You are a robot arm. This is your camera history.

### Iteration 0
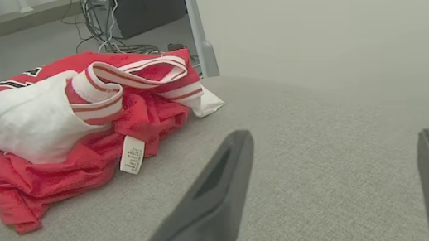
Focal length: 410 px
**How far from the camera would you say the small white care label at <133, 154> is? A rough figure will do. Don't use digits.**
forty-one centimetres

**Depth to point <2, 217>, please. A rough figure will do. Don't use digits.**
forty centimetres


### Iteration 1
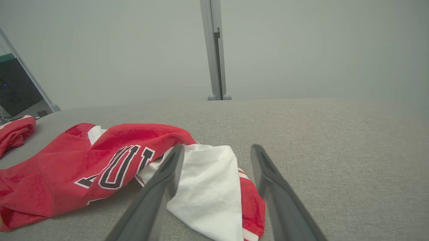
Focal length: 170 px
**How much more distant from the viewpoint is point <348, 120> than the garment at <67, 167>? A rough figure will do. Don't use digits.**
eleven centimetres

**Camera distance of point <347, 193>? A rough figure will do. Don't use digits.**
twenty centimetres


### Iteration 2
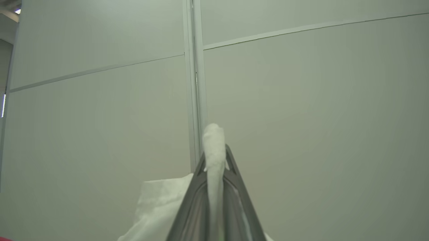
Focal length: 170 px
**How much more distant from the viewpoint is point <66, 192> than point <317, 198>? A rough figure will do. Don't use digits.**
eighteen centimetres

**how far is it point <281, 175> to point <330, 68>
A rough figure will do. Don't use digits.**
thirty-eight centimetres

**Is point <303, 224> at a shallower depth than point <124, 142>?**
yes

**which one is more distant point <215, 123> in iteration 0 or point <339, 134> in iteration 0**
point <215, 123> in iteration 0

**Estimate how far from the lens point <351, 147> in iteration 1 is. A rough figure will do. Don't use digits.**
twenty-five centimetres

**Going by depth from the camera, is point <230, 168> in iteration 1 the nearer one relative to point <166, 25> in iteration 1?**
yes

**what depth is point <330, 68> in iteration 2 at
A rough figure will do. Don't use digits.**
fifty-three centimetres

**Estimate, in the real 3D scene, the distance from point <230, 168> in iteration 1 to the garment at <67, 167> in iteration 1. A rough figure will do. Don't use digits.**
twenty centimetres

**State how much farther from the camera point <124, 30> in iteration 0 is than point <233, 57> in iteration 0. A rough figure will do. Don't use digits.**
one hundred six centimetres

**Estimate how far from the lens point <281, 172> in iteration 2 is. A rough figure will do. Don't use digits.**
fifty-two centimetres

